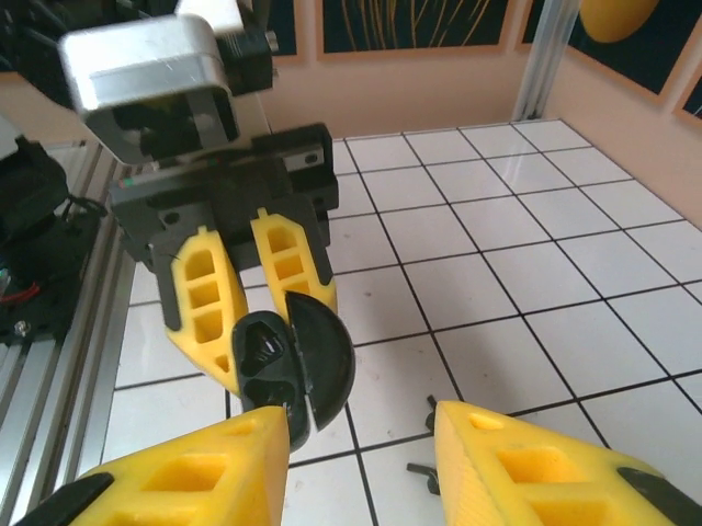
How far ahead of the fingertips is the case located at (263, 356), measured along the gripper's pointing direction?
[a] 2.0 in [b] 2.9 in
a
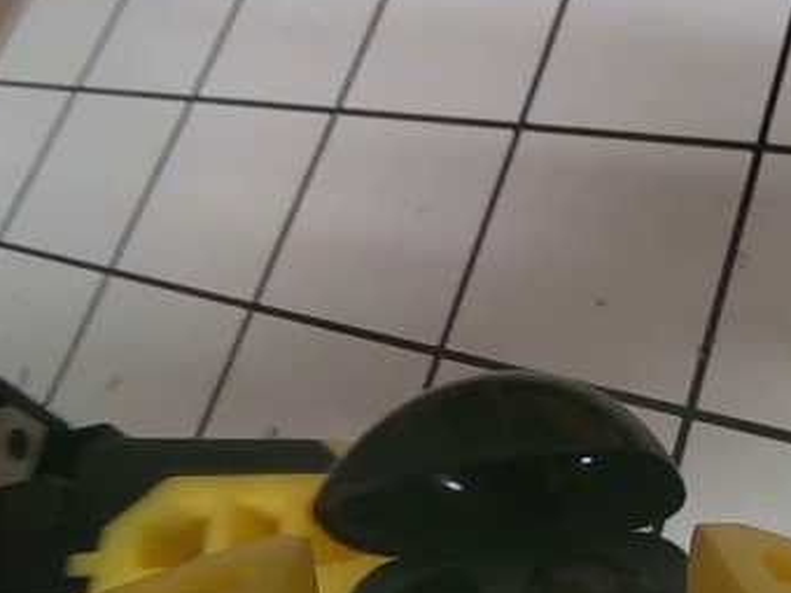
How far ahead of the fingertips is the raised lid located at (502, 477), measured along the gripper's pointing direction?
0.7 in
